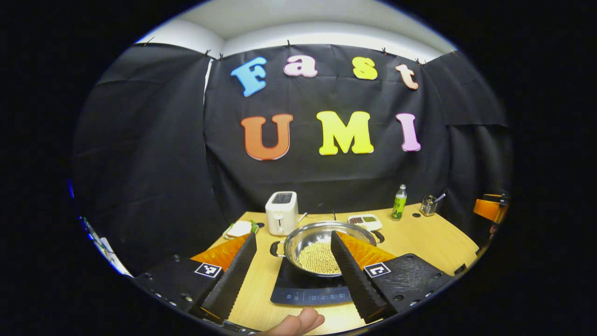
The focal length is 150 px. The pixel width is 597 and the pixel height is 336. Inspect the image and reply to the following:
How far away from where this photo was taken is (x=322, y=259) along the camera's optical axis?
0.346 m

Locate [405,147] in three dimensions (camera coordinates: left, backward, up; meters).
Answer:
(-0.682, -0.757, 0.164)

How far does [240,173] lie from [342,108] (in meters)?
0.734

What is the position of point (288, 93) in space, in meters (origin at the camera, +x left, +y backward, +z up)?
(0.055, -0.755, 0.507)

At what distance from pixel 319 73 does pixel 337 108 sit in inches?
11.45

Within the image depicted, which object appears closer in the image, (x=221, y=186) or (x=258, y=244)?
(x=258, y=244)

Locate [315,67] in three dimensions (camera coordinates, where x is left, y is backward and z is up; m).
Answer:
(-0.113, -0.720, 0.728)

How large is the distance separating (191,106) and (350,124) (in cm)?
92.5

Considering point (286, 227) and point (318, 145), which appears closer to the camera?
point (286, 227)

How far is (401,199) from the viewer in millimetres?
548

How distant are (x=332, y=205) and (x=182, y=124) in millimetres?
1017

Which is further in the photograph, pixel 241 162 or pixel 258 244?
pixel 241 162

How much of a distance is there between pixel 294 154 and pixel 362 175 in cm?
42.7

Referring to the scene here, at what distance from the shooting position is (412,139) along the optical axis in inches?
29.09

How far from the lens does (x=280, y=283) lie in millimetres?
279

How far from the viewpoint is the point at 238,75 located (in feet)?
2.350

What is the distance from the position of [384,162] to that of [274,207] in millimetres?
697

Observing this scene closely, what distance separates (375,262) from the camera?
0.074 m

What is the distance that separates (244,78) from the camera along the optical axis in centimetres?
72.4

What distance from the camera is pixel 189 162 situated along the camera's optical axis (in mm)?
642

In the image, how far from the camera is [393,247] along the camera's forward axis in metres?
0.394

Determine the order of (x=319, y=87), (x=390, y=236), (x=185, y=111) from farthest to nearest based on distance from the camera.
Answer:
(x=319, y=87) > (x=185, y=111) > (x=390, y=236)

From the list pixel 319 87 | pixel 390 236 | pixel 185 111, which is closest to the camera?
pixel 390 236
